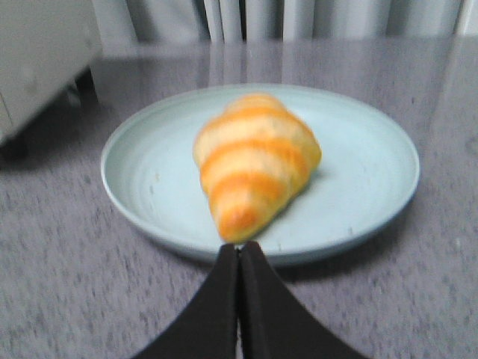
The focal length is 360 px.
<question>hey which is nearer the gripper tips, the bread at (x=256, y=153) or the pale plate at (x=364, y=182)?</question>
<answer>The bread.</answer>
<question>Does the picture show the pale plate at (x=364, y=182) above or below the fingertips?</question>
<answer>Above.</answer>
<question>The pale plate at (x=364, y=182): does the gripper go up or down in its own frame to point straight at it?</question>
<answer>Down.</answer>
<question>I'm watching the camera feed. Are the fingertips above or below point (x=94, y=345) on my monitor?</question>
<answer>Above.</answer>
